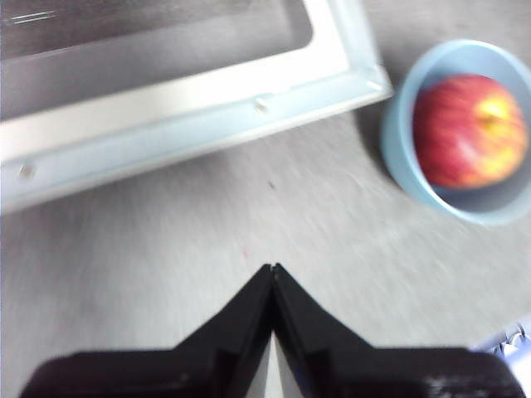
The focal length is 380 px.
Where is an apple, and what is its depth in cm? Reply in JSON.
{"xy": [470, 136], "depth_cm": 23.7}
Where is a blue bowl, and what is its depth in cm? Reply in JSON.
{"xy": [499, 203], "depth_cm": 25.5}
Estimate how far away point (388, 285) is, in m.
0.278
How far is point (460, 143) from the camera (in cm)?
23.8
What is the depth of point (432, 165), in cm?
25.1
